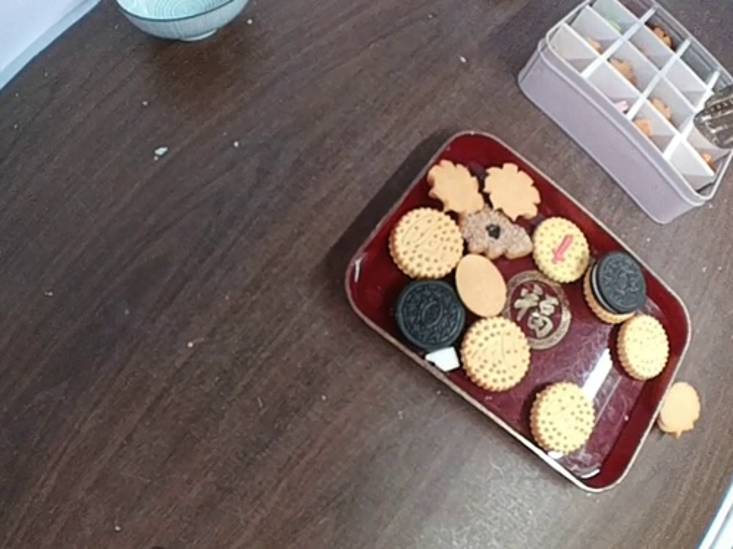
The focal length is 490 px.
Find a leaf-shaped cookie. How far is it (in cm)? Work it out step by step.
Position in the image: (454, 185)
Edges: (435, 164), (471, 212)
Size in pixels = sqrt((471 - 435)^2 + (212 - 164)^2) = 60 px
Actual size ≈ 4.1 cm
Depth = focal length * actual size / size in pixels = 490 * 4.1 / 60 = 33.5 cm
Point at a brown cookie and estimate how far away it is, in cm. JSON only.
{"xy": [489, 234], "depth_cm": 32.2}
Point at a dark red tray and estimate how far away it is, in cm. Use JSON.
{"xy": [585, 354], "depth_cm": 32.6}
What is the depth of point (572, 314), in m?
0.331
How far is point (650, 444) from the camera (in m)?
0.323
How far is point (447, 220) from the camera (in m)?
0.318
